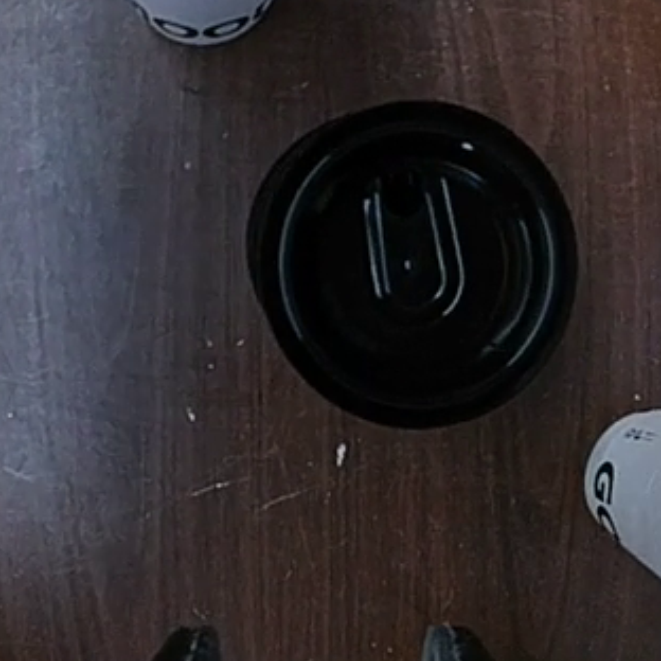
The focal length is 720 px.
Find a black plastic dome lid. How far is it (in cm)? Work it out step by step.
Location: (409, 231)
Endpoints: (345, 117), (490, 407)
Span in the image = √((490 − 345)² + (407 − 117)²) = 324 px
Actual span ≈ 9.0 cm
Depth = focal length × actual span ÷ span in the image = 720 × 9.0 ÷ 324 = 20.0 cm
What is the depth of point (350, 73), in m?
0.305
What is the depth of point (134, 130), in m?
0.293
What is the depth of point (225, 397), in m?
0.293
